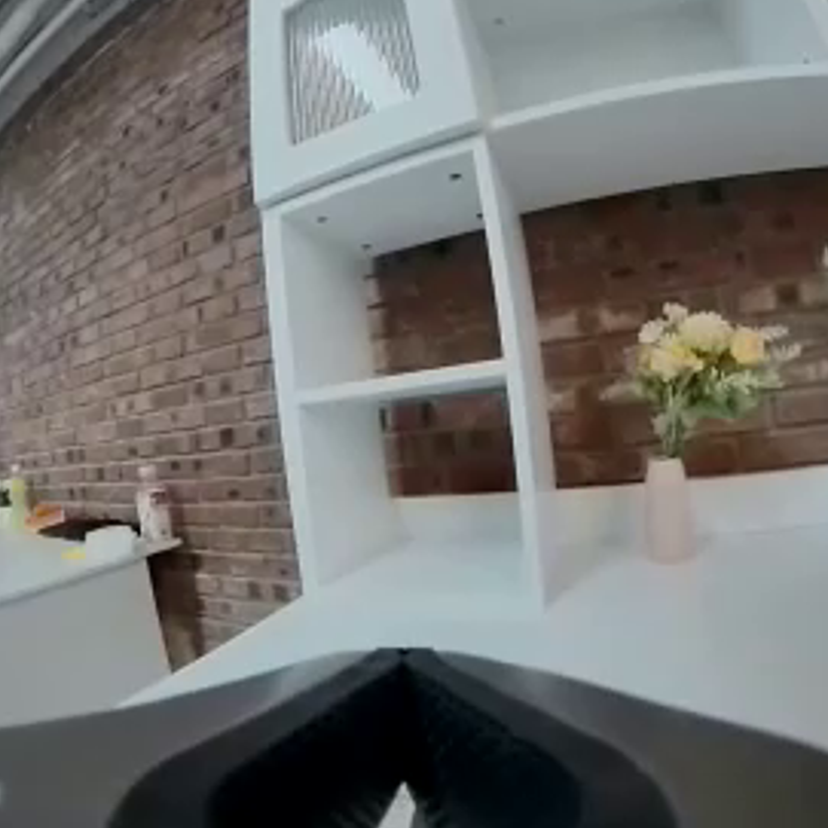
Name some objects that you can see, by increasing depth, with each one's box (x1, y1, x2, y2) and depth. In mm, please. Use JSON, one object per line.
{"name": "yellow flower bouquet", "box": [608, 302, 801, 458], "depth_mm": 455}
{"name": "pink vase", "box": [645, 458, 697, 562], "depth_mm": 487}
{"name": "white cabinet", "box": [263, 141, 553, 611], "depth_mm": 605}

